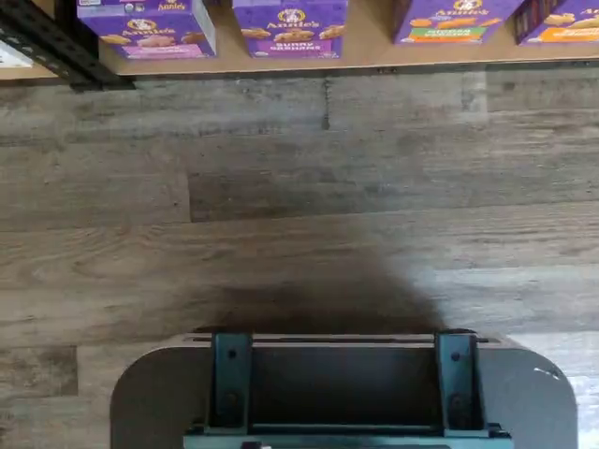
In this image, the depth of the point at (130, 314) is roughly 94.4 cm.
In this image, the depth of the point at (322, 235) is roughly 93.8 cm.
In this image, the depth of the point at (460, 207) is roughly 93.7 cm.
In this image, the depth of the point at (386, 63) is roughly 87.1 cm.
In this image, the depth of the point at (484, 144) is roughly 94.0 cm.
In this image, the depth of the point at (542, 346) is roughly 93.0 cm.
